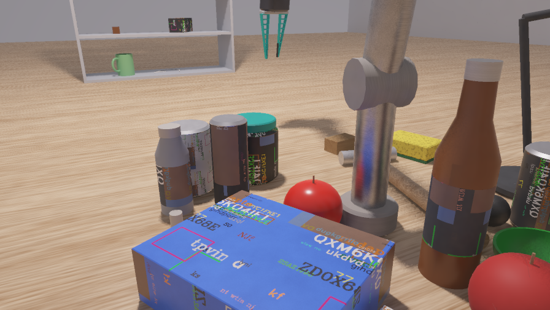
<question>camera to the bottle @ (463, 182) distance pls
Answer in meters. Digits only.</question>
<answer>0.360</answer>
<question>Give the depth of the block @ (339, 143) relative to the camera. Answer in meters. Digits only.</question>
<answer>0.774</answer>
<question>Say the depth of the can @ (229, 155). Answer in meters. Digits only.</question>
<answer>0.528</answer>
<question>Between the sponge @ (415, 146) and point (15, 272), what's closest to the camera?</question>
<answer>point (15, 272)</answer>
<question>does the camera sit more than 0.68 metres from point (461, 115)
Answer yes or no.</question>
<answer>No.</answer>
